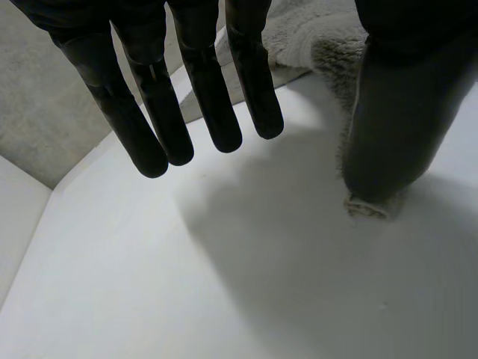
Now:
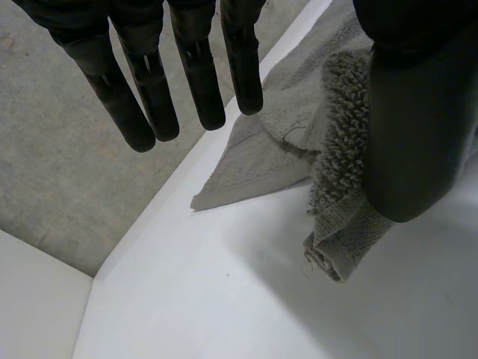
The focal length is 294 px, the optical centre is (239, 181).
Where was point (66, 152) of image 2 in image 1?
[30, 45]
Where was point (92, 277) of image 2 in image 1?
[51, 189]
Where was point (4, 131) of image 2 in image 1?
out of view
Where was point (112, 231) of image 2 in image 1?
[77, 145]
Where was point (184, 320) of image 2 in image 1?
[150, 217]
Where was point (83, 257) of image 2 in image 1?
[42, 167]
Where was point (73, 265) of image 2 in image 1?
[31, 173]
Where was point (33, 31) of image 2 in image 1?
out of view
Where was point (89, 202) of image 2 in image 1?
[55, 109]
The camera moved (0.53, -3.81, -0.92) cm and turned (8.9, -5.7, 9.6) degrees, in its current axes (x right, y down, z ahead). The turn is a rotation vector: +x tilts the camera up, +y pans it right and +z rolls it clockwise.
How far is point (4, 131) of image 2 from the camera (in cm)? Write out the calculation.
Same point in image 1: out of view, so can't triangulate
Estimated depth ≈ 58.4 cm
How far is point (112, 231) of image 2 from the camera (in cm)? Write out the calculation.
Same point in image 1: (77, 145)
Lens distortion: small
Corrected for the turn = (77, 145) rotated by (-8.9, 5.7, -9.6) degrees = (113, 215)
Disparity in y = 215 − 231 = -16 px
Pixels from centre = 215 − 181 = 34 px
Depth = (focal length × move down − pixels from centre × move ahead) ÷ disparity = (294 × (-3.81) − 34 × (-0.92)) ÷ (-16) = (-1120.14 − (-31.28)) ÷ (-16) = -1088.86 ÷ (-16) = 68.1 cm
